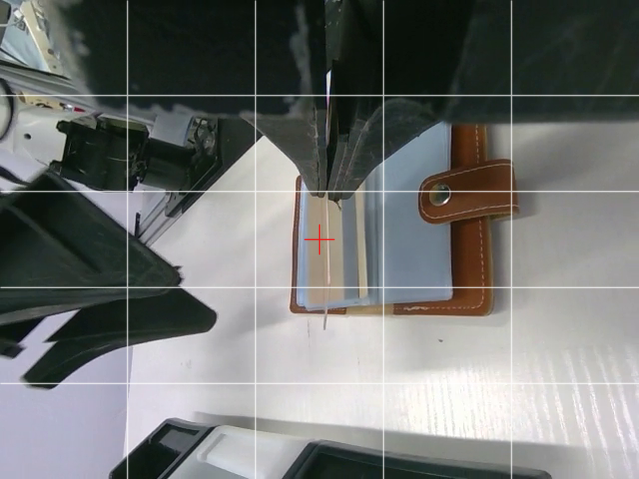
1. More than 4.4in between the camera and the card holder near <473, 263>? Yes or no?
Yes.
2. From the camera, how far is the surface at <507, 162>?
6.0in.
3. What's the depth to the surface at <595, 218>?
5.6in.
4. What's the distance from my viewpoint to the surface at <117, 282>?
7.0in.
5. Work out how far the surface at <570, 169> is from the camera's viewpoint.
5.9in.
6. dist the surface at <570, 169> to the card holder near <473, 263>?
2.1in.
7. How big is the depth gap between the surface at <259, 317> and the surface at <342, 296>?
3.5in.
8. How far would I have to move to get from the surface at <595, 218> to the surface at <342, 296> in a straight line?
5.4in.
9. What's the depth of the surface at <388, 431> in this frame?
8.0in.
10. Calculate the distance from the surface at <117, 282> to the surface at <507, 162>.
6.9in.
